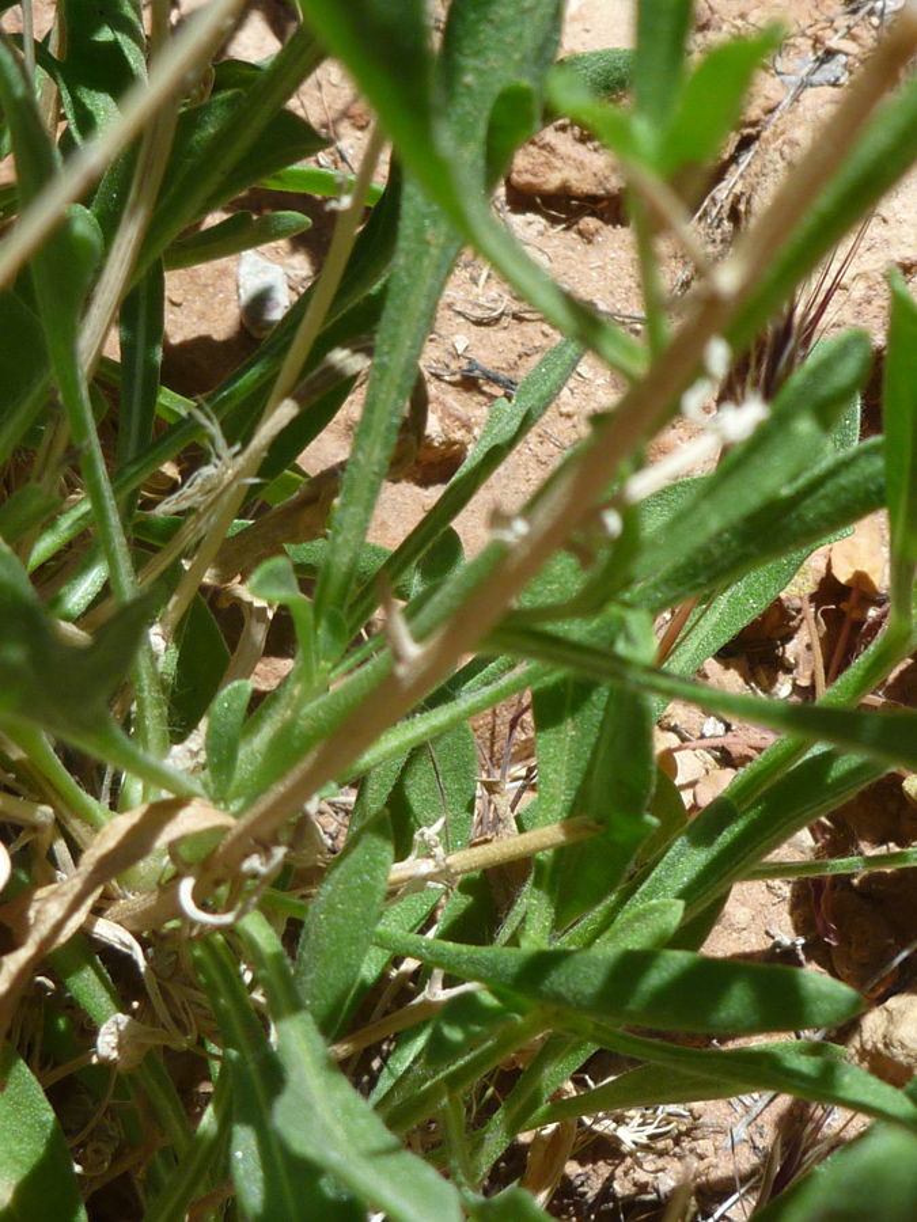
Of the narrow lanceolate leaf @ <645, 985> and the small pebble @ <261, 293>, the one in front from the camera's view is the narrow lanceolate leaf.
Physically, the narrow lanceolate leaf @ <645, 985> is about 4.0 cm in length.
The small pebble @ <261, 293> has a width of 0.7 cm.
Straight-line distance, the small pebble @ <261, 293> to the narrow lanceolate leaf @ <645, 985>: 12.3 cm.
